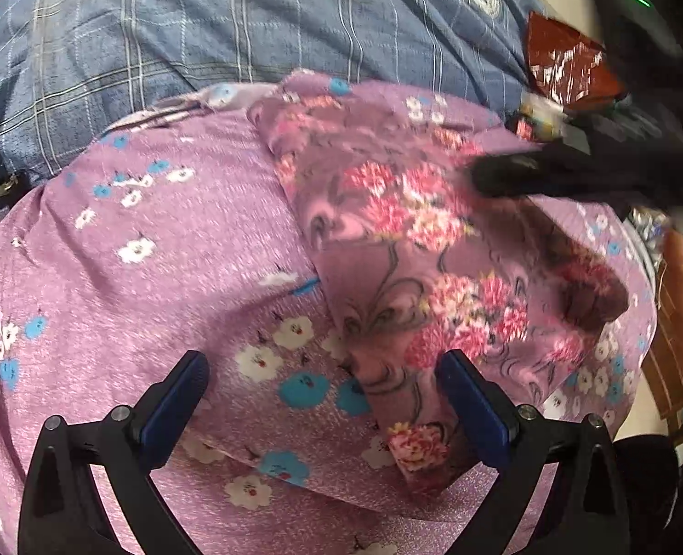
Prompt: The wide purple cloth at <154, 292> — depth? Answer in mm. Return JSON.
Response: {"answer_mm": 131}

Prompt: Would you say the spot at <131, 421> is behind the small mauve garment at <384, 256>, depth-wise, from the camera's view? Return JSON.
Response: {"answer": false}

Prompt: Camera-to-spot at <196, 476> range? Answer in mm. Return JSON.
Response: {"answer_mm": 85}

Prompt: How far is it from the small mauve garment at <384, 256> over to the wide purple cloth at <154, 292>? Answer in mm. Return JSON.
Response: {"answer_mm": 123}

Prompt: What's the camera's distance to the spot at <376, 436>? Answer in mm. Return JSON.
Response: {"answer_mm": 111}

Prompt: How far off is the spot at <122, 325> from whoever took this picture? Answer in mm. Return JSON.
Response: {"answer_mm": 97}

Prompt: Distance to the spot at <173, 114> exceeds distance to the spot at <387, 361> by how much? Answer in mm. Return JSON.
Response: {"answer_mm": 115}

